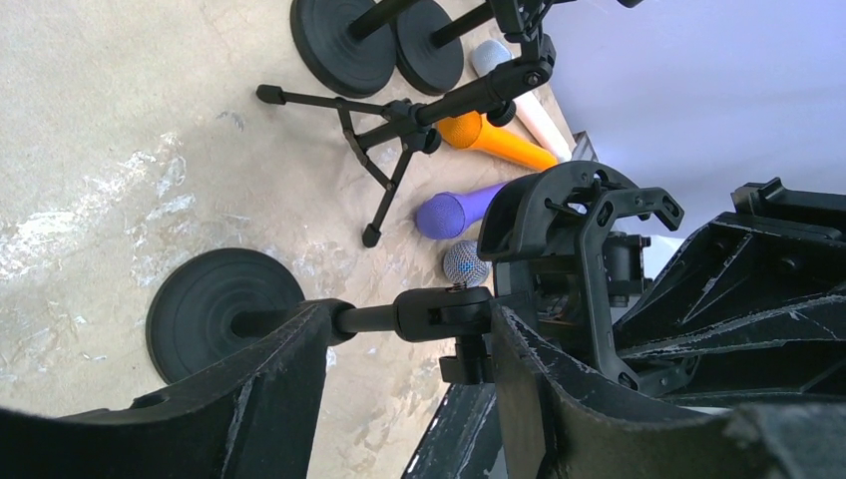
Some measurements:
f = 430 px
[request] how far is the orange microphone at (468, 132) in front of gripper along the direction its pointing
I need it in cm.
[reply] About 31.9 cm.
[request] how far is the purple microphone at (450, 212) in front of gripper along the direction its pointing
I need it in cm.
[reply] About 22.6 cm.
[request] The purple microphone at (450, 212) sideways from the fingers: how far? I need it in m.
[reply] 0.029 m right.
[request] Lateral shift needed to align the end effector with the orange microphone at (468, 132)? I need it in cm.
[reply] 5.1 cm right.
